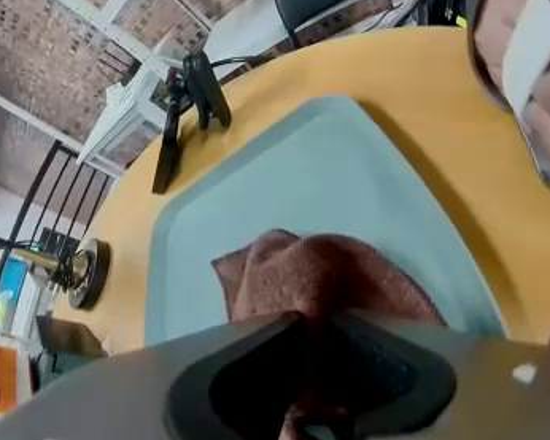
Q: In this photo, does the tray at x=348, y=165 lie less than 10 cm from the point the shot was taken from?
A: No
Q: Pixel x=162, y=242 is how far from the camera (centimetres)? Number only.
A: 25.0
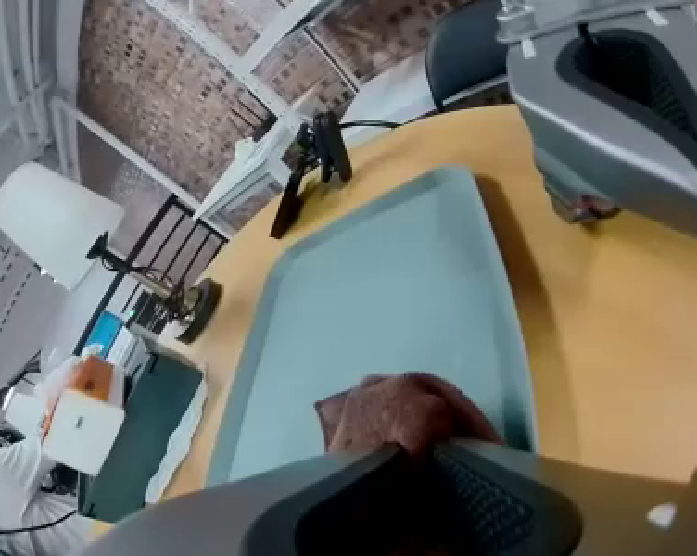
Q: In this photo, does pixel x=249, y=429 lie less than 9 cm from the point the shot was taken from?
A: No
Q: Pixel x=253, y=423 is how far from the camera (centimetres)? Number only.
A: 22.1
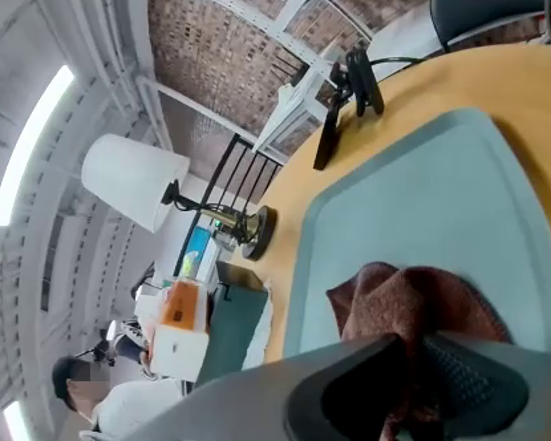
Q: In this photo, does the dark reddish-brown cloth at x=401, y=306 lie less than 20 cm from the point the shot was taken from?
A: Yes
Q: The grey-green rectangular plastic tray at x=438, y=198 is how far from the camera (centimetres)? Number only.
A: 12.4
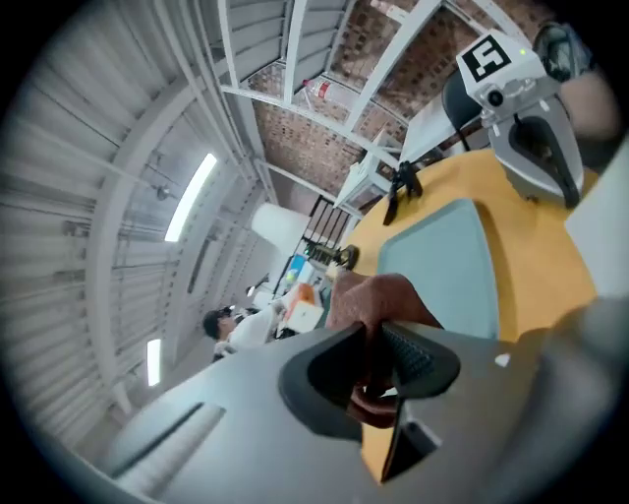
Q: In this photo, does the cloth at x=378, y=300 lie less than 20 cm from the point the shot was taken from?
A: Yes
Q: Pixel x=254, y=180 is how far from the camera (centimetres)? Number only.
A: 361.0
